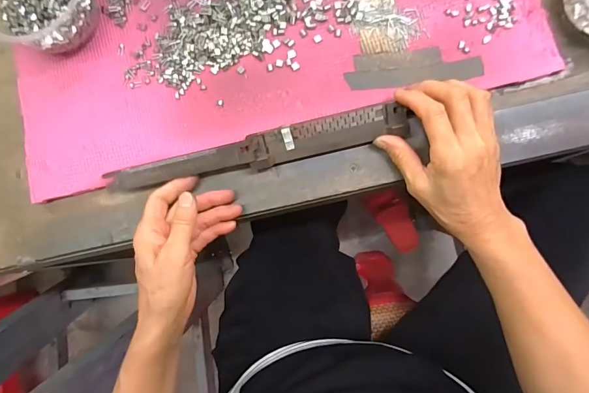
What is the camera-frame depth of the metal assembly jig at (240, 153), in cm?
34.9
